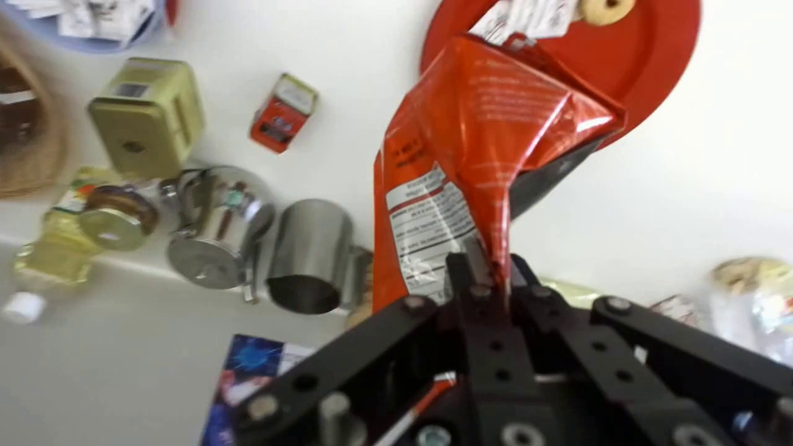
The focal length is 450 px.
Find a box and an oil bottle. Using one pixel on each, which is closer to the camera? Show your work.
Box: at (287, 109), depth ≈ 47.8 cm
Oil bottle: at (53, 259), depth ≈ 56.8 cm
Comparison: 47.8 < 56.8
Closer to the camera: box
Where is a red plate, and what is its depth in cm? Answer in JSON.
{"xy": [629, 56], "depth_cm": 45.8}
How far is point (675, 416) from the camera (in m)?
0.077
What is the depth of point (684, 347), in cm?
10.5
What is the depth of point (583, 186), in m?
0.591
